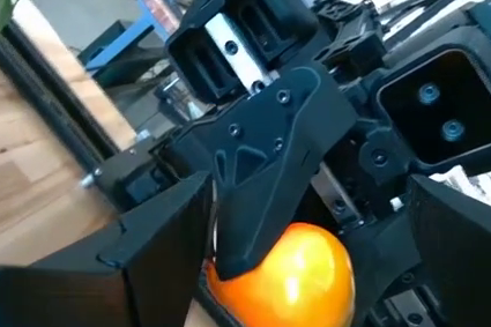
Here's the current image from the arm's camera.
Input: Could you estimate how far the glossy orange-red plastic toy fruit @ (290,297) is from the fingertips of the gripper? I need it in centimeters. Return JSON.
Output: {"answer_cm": 3.2}
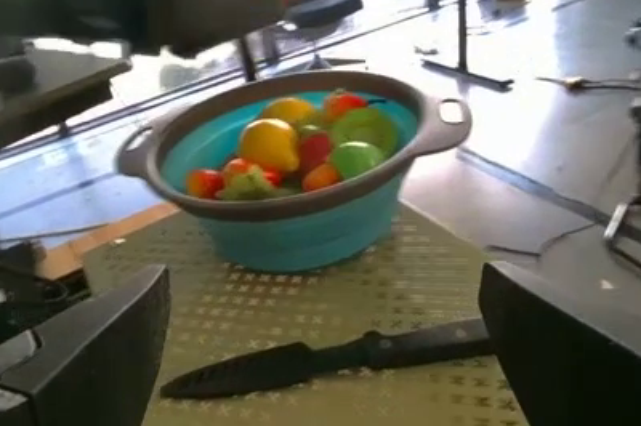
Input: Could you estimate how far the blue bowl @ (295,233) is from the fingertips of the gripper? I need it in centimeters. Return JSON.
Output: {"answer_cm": 19.2}
